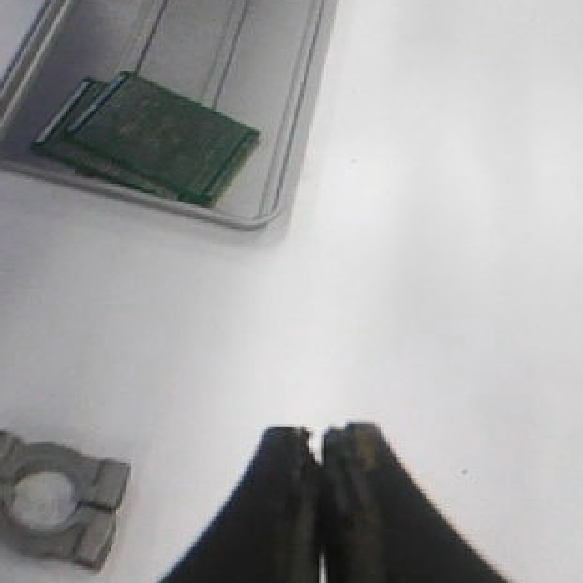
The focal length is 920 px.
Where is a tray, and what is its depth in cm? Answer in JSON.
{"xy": [205, 8], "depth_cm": 52.4}
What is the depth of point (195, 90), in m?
0.482
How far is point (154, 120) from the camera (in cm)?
45.8
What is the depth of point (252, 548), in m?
0.082
